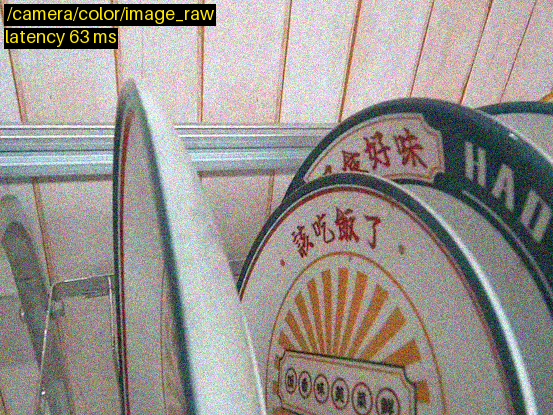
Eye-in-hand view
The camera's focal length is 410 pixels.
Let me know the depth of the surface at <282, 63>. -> 38.3 centimeters
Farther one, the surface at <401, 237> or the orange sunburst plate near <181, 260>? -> the surface at <401, 237>
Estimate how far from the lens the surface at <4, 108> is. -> 32.2 centimeters
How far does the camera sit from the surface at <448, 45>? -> 43.1 centimeters
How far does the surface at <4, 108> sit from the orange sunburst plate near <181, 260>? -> 32.8 centimeters
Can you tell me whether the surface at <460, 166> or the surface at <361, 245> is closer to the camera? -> the surface at <460, 166>
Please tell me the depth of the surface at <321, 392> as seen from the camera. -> 17.5 centimeters
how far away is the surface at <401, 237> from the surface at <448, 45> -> 36.1 centimeters
